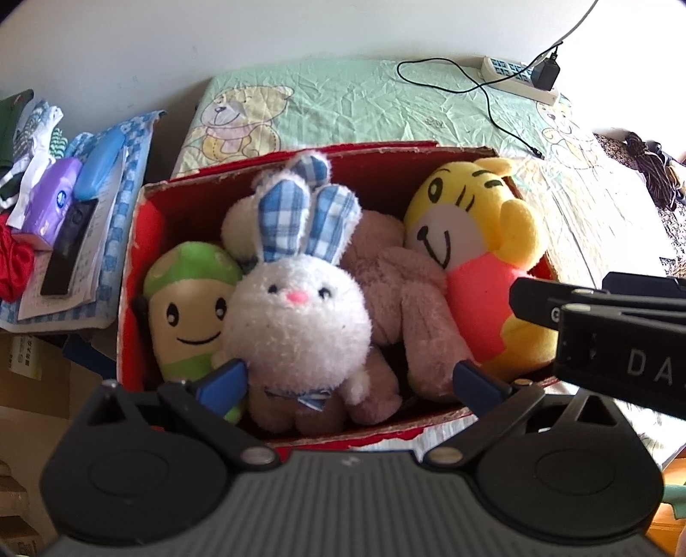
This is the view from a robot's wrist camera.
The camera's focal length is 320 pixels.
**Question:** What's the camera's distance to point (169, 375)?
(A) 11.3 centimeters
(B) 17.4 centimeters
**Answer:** B

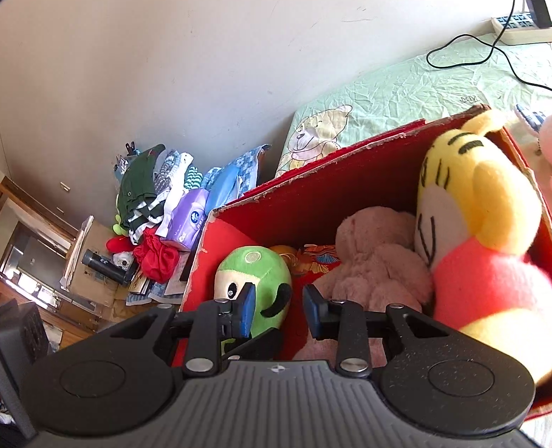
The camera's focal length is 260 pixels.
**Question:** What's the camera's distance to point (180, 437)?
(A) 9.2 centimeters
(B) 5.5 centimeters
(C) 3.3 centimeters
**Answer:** C

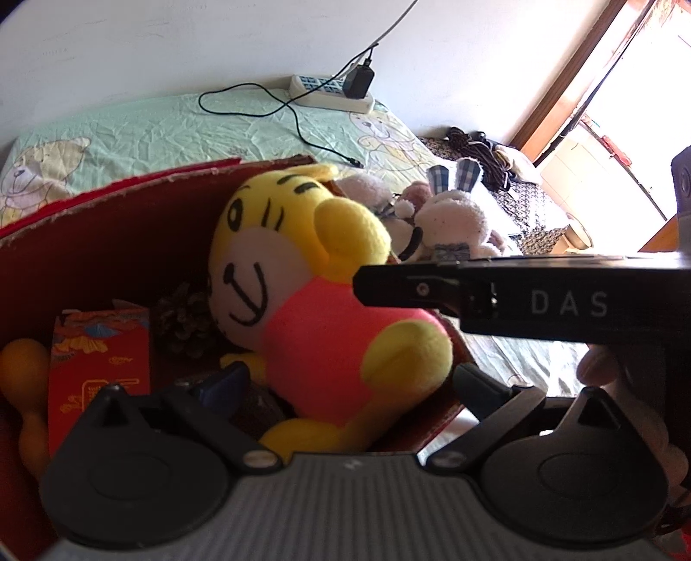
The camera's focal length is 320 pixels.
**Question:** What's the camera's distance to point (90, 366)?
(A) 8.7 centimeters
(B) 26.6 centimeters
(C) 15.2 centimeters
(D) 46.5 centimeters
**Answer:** C

